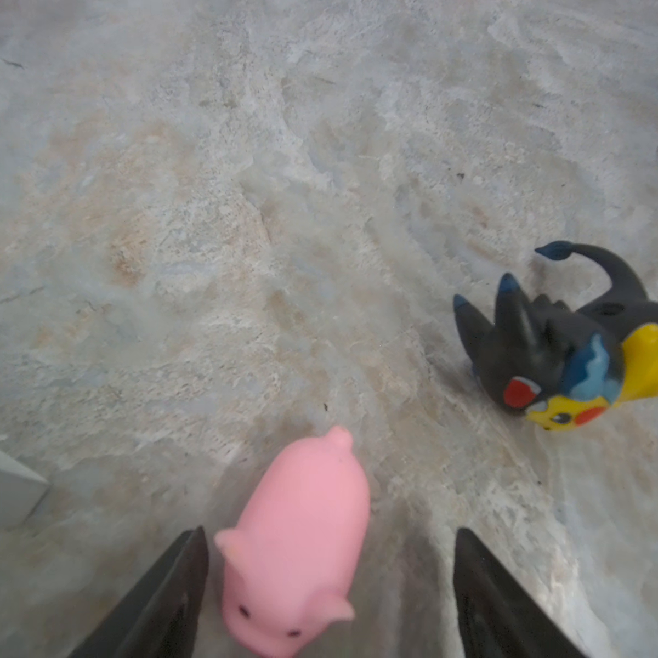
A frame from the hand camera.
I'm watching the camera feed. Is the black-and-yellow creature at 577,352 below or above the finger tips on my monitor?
Above

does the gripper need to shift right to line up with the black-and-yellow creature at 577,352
Yes

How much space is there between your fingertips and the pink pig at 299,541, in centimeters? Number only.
1.4

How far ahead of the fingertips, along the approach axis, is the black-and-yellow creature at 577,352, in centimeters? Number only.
1.8

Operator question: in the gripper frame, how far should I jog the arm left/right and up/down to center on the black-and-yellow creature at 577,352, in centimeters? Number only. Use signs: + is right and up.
6.2, 4.3

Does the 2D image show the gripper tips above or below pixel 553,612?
Above

